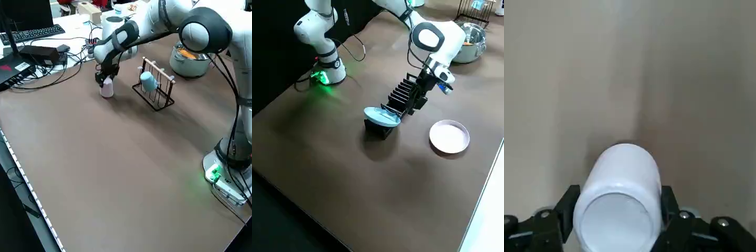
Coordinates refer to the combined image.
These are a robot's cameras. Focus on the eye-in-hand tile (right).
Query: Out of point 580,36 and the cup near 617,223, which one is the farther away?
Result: Point 580,36.
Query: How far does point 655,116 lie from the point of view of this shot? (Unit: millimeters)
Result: 217 millimeters.
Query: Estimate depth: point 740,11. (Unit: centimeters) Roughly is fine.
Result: 21 centimeters.
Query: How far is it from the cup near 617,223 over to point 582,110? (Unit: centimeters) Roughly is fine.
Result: 13 centimeters.
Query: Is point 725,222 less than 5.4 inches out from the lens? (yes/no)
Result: Yes.
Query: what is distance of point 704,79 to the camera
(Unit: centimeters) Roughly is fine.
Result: 22 centimeters.
